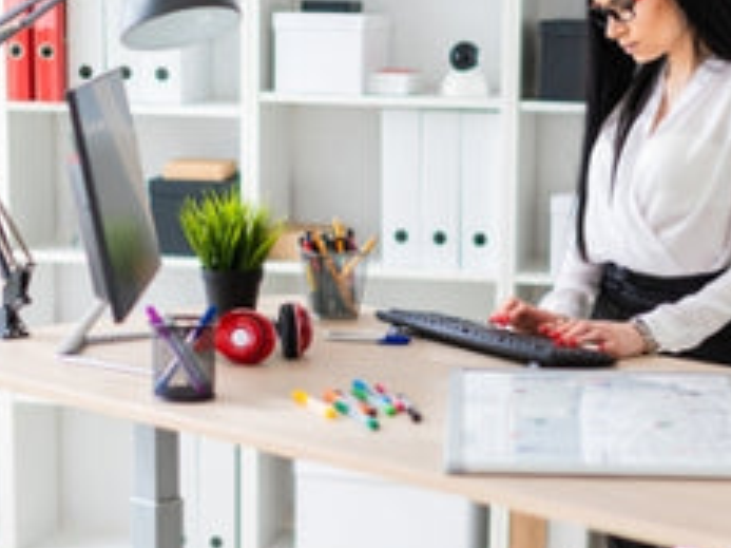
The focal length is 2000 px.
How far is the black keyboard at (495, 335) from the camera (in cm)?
303.4
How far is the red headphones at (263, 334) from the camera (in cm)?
298.8
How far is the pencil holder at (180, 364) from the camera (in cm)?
275.8
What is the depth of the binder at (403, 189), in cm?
416.0
